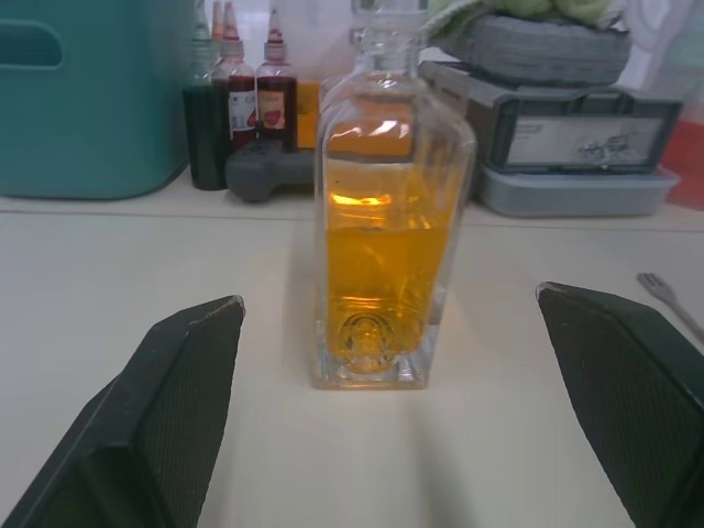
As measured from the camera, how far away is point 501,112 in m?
0.34

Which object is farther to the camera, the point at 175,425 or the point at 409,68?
the point at 409,68

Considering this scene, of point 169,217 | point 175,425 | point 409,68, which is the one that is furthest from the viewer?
point 169,217

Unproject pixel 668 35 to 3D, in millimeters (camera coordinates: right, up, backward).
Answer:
(319, 231, -429)

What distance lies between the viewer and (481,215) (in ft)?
1.21

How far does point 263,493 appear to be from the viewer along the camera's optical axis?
146 mm

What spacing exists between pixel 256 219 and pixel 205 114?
0.342 ft

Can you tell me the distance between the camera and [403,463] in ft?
0.53

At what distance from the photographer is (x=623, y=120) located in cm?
35.8

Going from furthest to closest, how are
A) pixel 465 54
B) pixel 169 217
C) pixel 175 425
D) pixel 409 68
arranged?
pixel 465 54
pixel 169 217
pixel 409 68
pixel 175 425

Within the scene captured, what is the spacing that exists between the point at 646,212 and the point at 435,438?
0.33 meters

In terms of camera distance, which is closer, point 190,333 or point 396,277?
point 190,333

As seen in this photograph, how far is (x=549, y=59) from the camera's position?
1.210 feet

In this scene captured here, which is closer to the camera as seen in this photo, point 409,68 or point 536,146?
point 409,68

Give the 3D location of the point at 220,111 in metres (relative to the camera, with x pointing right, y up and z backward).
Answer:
(-0.111, 0.130, -0.366)

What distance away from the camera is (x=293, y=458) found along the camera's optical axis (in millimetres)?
159

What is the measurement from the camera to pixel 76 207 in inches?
13.32

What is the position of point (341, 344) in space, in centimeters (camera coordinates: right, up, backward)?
(-0.4, -3.4, -18.4)

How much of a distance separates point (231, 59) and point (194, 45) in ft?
0.16

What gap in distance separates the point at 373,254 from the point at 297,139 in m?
0.31

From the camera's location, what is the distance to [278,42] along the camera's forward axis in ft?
1.30

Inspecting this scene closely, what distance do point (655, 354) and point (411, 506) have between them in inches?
4.30

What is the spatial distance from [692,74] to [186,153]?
465 mm
